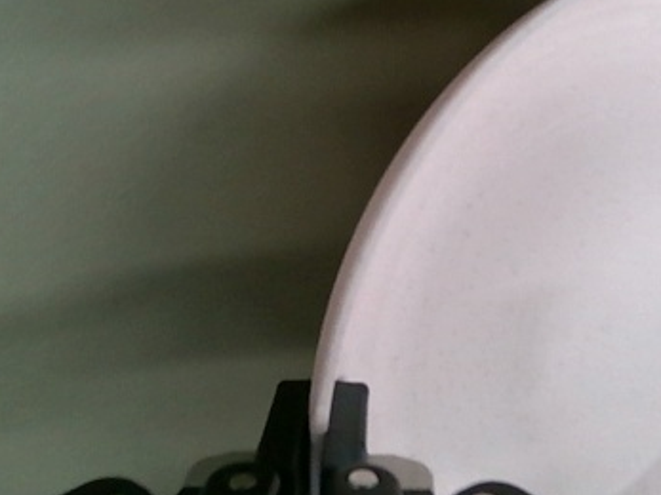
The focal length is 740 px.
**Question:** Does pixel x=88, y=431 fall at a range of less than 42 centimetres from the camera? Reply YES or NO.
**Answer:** YES.

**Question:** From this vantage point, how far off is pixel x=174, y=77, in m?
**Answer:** 0.18 metres.

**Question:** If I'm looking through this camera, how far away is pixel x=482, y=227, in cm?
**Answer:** 17 centimetres.

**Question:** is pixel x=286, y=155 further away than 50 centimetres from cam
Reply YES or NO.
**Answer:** NO.

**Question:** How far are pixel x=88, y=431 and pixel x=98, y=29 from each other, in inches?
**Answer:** 4 inches.

